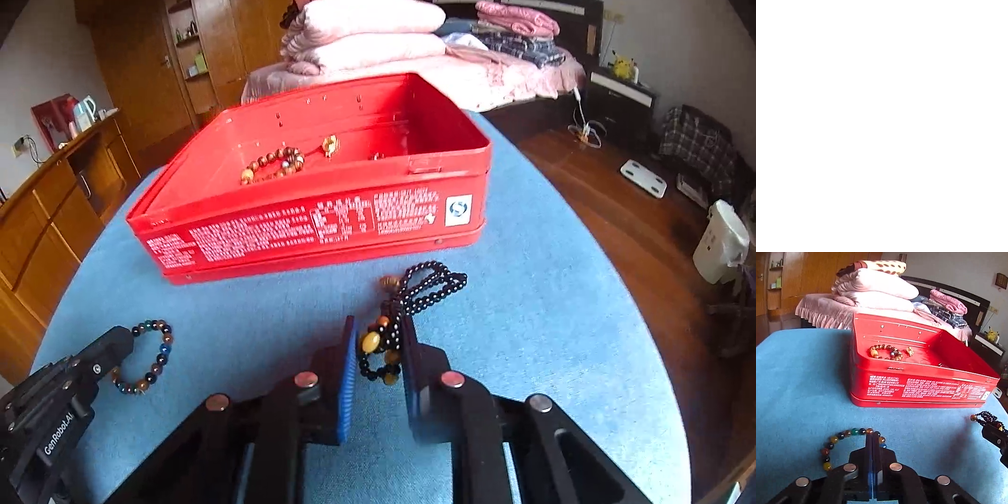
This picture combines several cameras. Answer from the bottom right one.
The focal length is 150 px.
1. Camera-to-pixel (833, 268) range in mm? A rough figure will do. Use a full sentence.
The estimated depth of pixel (833, 268) from the camera is 2608 mm.
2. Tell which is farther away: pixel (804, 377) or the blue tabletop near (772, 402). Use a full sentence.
Between pixel (804, 377) and the blue tabletop near (772, 402), the one lying at greater depth is pixel (804, 377).
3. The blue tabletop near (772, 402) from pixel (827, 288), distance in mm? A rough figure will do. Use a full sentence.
The estimated distance from pixel (827, 288) to the blue tabletop near (772, 402) is 3520 mm.
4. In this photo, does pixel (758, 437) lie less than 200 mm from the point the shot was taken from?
Yes.
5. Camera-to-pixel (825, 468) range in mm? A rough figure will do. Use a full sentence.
The z-distance from the camera to pixel (825, 468) is 111 mm.
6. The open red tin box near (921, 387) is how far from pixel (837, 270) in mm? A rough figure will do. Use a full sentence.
The actual distance between pixel (837, 270) and the open red tin box near (921, 387) is close to 3642 mm.
